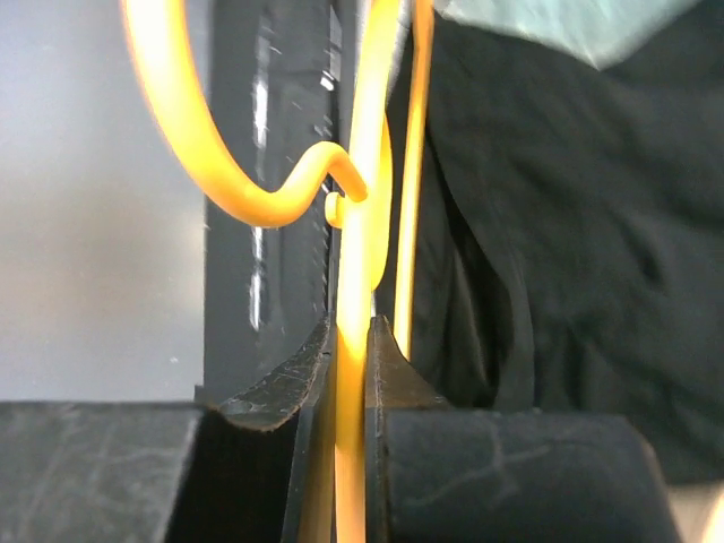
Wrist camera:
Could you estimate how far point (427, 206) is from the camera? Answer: 31.8 centimetres
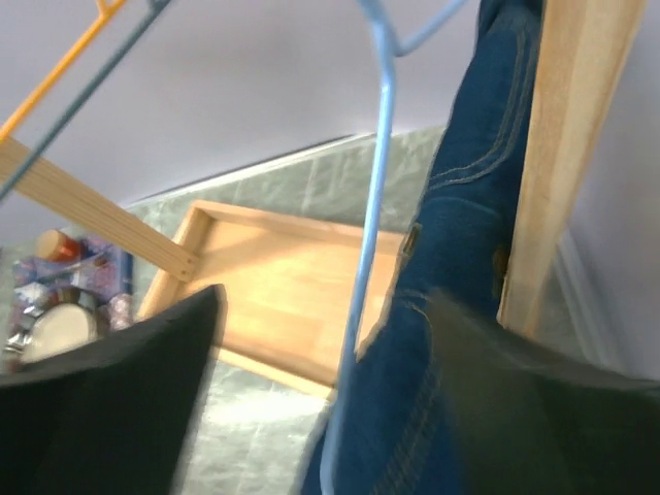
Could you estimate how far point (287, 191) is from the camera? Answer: 72.9 centimetres
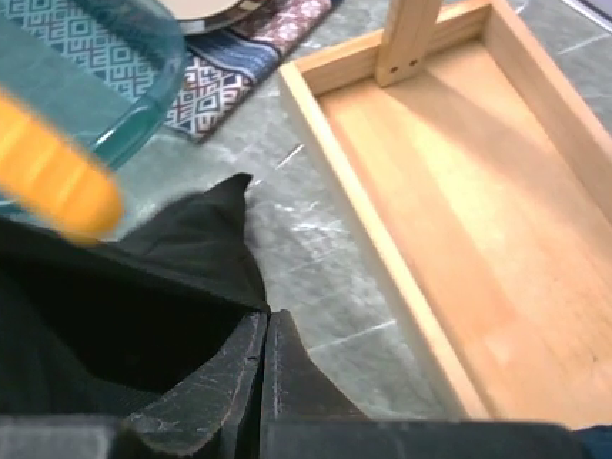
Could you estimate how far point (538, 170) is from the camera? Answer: 53.9 centimetres
